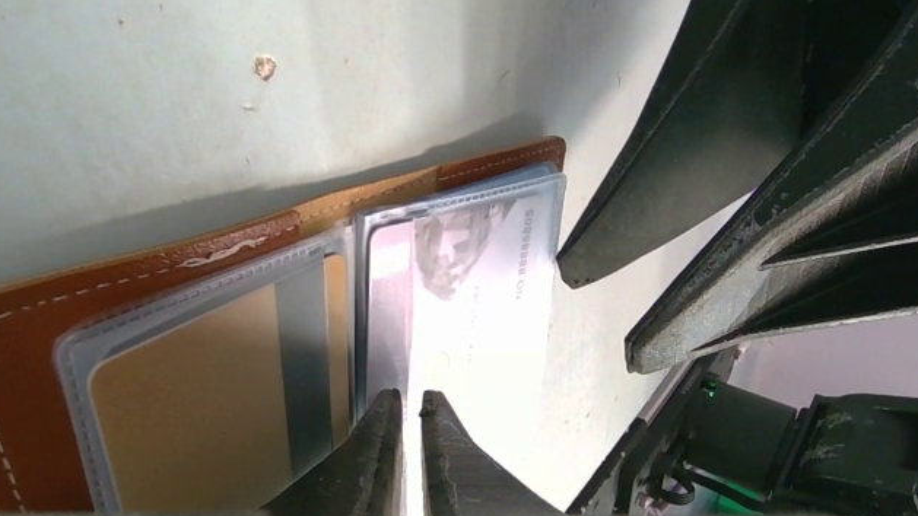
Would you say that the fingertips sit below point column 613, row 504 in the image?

no

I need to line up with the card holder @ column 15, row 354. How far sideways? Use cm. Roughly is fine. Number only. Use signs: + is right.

-5

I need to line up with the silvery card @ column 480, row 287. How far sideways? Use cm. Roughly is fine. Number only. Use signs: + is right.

+2

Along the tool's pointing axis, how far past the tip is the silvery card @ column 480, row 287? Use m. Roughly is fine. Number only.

0.03

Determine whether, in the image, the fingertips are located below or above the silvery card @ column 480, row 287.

below

